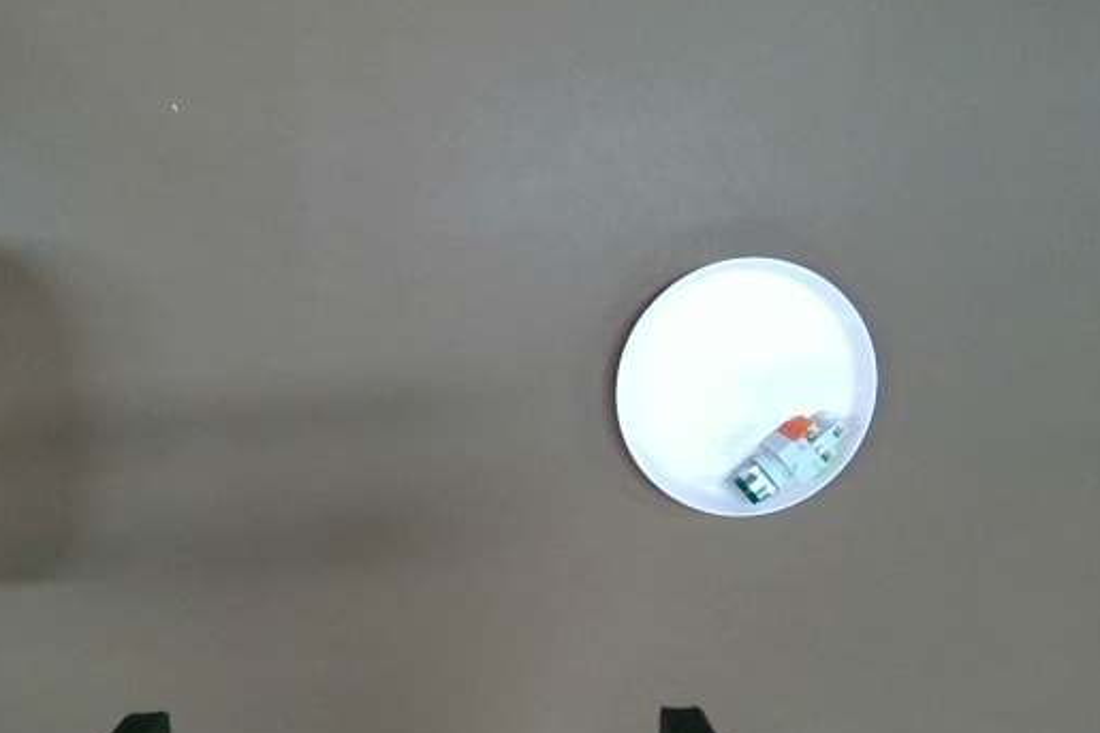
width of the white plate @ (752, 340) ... 185 millimetres.
